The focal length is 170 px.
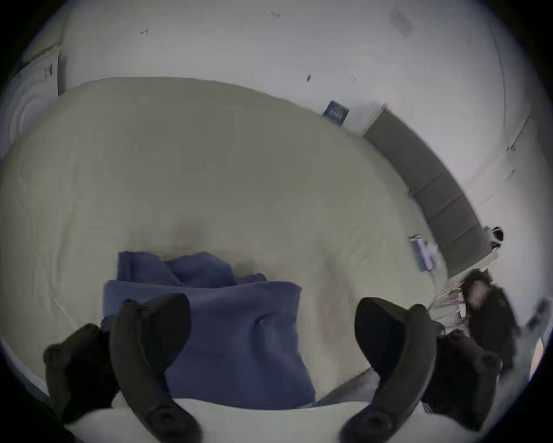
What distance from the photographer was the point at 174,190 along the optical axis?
22.4cm

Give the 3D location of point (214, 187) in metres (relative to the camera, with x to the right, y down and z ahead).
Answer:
(-0.100, -0.055, 0.259)

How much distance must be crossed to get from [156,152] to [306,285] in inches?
13.52

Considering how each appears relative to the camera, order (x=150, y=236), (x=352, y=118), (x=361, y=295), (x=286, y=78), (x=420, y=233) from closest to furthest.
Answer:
(x=150, y=236) → (x=361, y=295) → (x=420, y=233) → (x=286, y=78) → (x=352, y=118)

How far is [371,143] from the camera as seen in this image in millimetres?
1005

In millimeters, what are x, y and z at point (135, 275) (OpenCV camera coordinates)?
(-157, 60, 140)

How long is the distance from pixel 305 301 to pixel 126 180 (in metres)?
0.33

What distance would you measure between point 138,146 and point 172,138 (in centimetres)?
7.4

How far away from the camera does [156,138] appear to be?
0.853ft

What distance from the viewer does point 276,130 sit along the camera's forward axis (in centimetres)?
47.9

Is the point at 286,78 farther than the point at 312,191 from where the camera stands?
Yes

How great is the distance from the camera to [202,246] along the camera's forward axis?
0.20m

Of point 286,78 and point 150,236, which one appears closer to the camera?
point 150,236

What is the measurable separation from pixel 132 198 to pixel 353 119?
1373 mm

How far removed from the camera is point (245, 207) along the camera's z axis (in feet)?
0.87

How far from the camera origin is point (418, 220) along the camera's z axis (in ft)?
2.03

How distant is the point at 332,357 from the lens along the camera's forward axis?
19.2cm

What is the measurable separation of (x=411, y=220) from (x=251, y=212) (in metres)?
0.69

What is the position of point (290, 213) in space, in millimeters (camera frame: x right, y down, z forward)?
(25, -14, 299)

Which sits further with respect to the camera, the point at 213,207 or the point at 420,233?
the point at 420,233

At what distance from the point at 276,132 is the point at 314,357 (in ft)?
1.78

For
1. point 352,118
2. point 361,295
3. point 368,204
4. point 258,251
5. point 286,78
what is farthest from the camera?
point 352,118

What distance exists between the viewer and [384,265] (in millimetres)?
348
